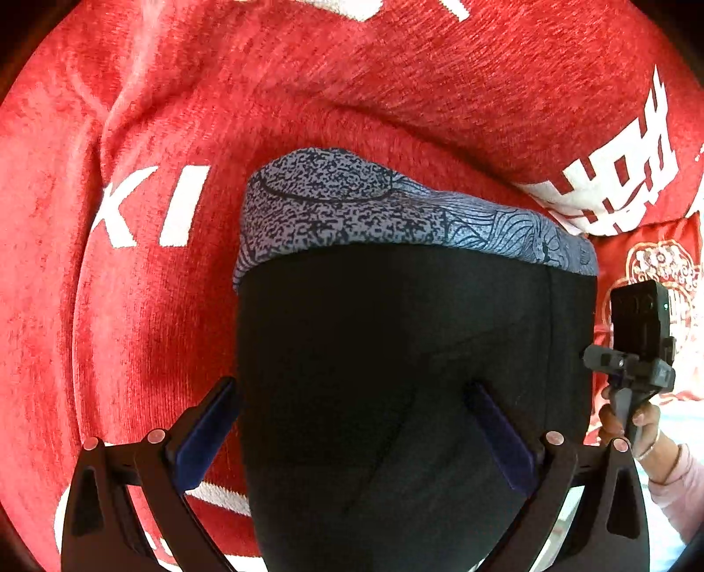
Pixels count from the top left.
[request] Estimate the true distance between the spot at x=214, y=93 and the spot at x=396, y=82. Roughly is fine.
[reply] 0.10 m
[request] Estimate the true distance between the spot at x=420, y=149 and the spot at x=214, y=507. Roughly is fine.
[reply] 0.27 m
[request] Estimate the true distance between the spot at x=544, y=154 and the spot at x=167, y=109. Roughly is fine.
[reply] 0.27 m
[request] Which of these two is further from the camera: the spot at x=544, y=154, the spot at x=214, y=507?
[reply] the spot at x=544, y=154
